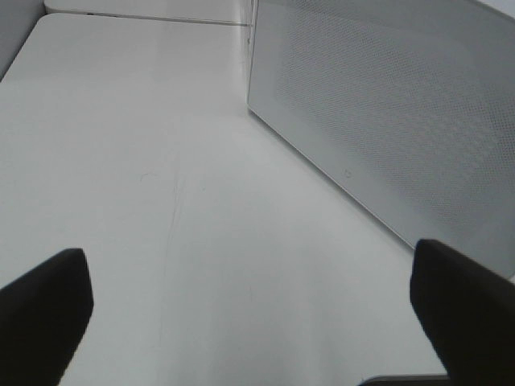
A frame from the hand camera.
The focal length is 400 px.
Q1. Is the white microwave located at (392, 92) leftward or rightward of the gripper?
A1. right

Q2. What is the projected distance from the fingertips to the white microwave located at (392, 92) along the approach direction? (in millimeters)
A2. 258 mm

